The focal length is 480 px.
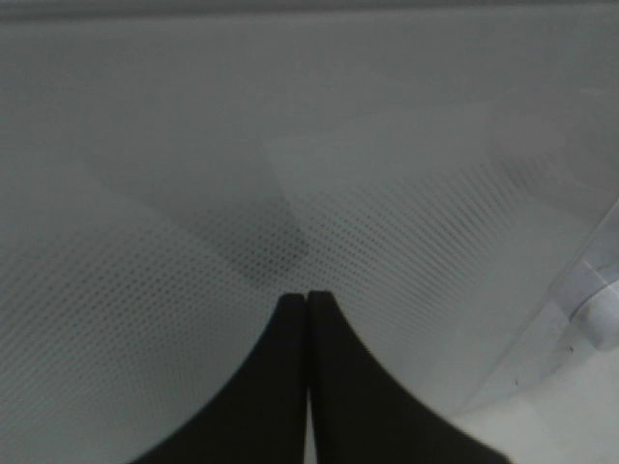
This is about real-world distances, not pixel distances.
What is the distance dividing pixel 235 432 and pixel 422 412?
27 mm

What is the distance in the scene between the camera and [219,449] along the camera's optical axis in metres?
0.06

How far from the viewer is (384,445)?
0.198 feet

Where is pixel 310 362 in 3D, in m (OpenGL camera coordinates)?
(0.001, -0.031, -0.097)

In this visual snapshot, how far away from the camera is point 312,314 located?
4.08 inches

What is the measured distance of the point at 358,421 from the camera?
0.07 metres

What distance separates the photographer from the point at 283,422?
67 mm

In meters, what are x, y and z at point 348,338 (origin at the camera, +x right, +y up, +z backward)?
(0.008, -0.025, -0.093)

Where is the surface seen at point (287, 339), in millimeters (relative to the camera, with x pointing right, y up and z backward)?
(-4, -25, -93)

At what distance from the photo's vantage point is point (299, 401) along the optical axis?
76mm

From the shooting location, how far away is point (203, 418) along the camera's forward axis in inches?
2.74

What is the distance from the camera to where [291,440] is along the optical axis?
0.06 m

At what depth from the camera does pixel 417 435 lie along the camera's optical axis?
0.205 feet
